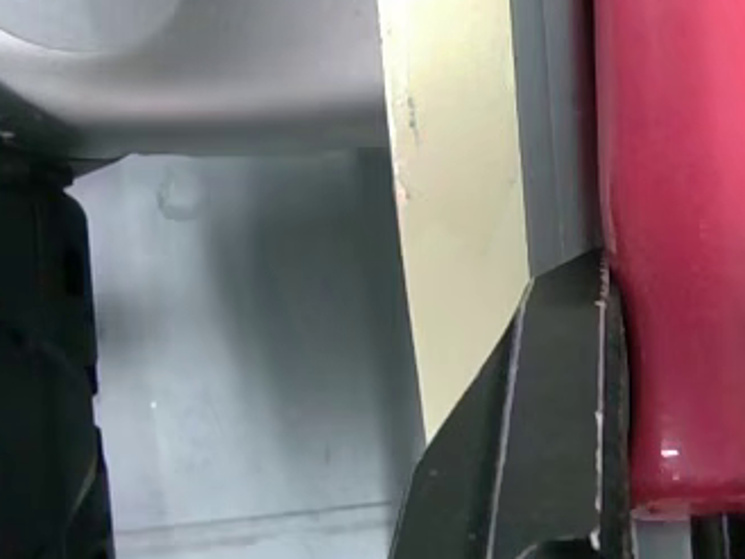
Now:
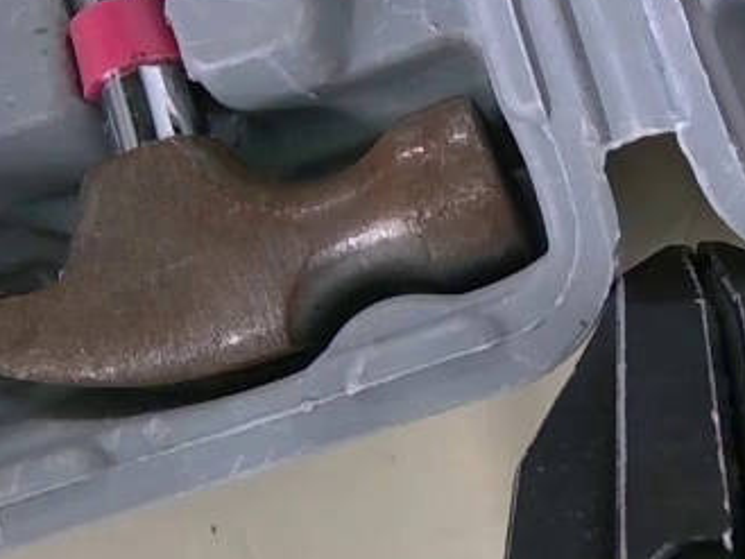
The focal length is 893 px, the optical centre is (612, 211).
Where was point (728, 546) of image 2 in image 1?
on the gripper
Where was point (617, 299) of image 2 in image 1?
on the gripper
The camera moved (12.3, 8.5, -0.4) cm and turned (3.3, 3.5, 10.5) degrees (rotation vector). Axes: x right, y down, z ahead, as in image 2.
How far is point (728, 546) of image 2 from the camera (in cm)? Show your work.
Match in image 1: it moves with the camera, so can't triangulate
Depth ~ 5.8 cm
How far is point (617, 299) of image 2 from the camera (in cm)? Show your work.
Match in image 1: it moves with the camera, so can't triangulate
Depth ~ 8.2 cm
